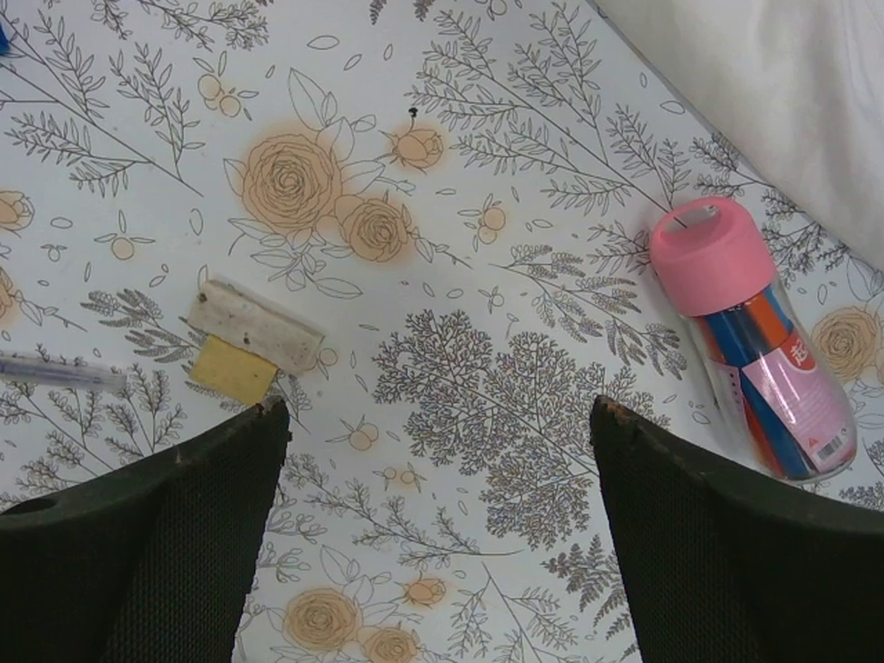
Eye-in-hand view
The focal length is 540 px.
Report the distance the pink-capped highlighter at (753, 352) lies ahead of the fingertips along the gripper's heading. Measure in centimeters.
5.9 cm
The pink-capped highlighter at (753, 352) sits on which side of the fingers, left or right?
right
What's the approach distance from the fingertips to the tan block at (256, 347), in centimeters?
6.5 cm
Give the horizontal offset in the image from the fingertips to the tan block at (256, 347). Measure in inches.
left 3.1 in
